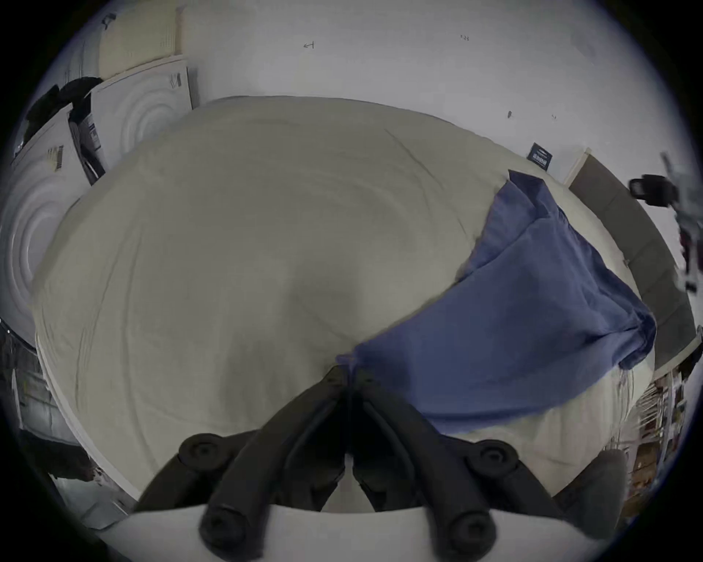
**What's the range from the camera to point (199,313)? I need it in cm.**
around 11.8 centimeters

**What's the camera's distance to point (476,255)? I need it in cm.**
around 18.2 centimeters

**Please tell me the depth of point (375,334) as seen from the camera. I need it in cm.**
around 13.0 centimeters

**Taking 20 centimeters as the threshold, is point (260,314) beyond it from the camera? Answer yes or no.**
no

